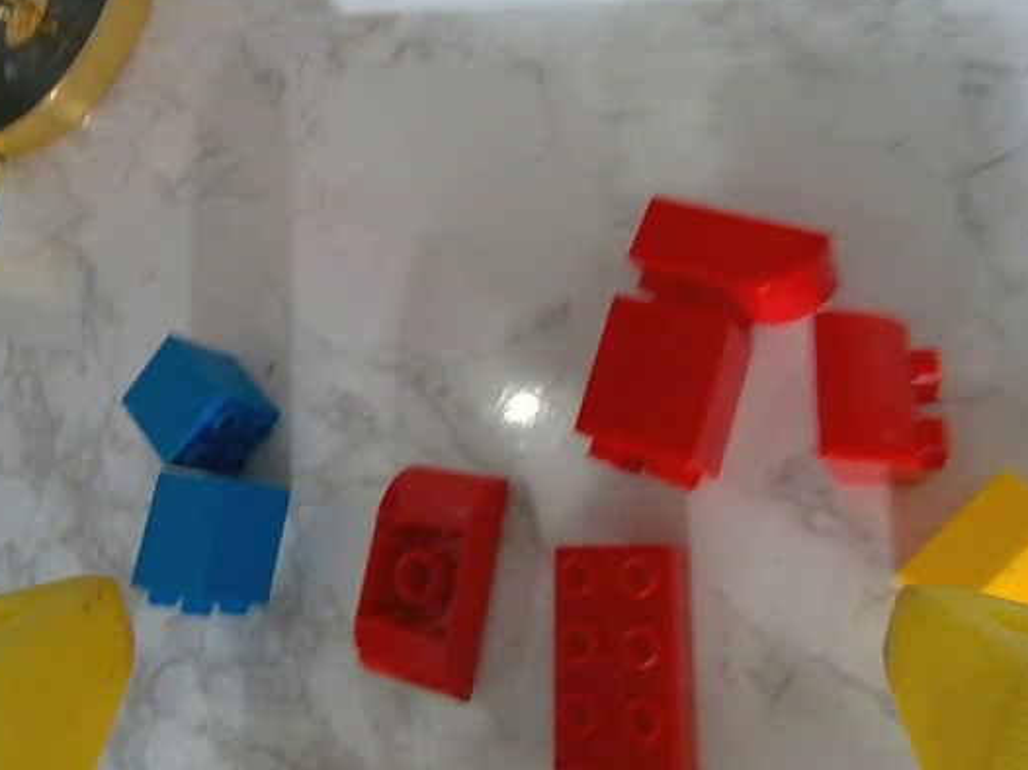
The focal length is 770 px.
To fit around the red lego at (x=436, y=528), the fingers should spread 0.04 m.
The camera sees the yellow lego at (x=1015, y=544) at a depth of 0.15 m.
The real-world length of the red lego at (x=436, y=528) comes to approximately 0.06 m.
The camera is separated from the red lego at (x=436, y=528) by 0.22 m.
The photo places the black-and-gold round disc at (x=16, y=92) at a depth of 0.41 m.
